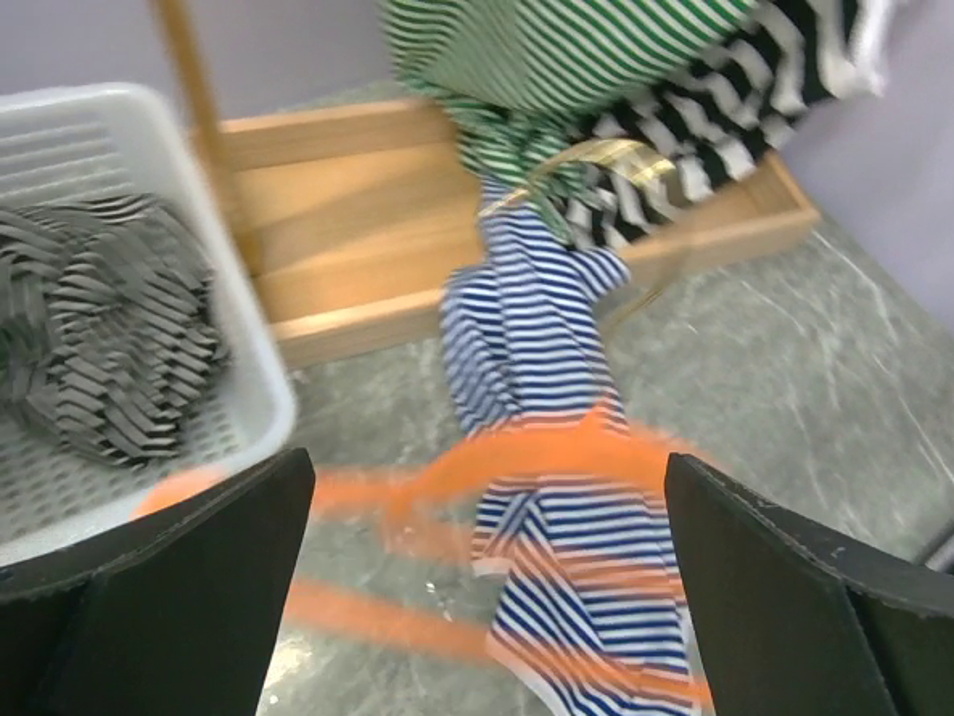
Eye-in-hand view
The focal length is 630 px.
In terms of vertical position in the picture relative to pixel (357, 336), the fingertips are further down.
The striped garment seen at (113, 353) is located 0.38 m from the end effector's fingertips.
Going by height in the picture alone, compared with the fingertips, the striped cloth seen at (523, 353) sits higher.
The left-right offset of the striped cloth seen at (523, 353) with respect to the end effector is 0.01 m to the right.
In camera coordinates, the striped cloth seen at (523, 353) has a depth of 0.49 m.
